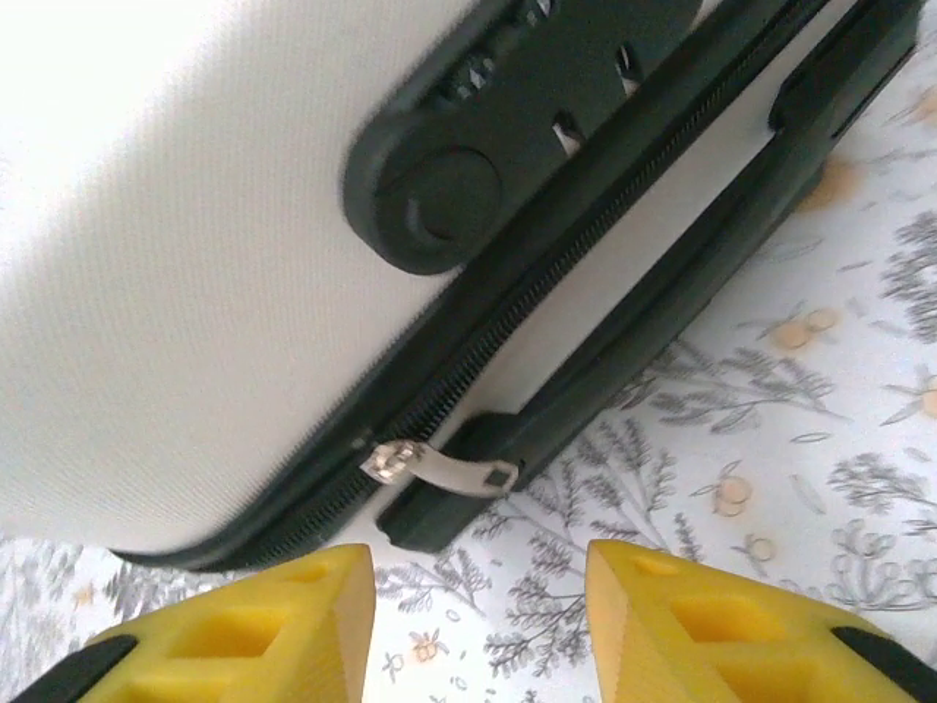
[request] Suppose a gust pushed the luggage seen at x=192, y=293 leftward in the camera's view. Would that bring it nearer to the long black side handle seen at x=703, y=280 side to side?
[reply] No
[request] Panning which way, right or left, would bring the luggage seen at x=192, y=293 through the centre of the view before it exits?
[reply] Left
[request] For a grab at the centre of this view, which way would the grab be too far relative to the long black side handle seen at x=703, y=280, right or left?
[reply] Left
[request] Assuming identical actual sizes, which would cover more pixels: the long black side handle seen at x=703, y=280 or the luggage seen at x=192, y=293?
[reply] The luggage
[request] Is the claim 'the long black side handle seen at x=703, y=280 is nearer the camera than the luggage seen at x=192, y=293' true?
[reply] No
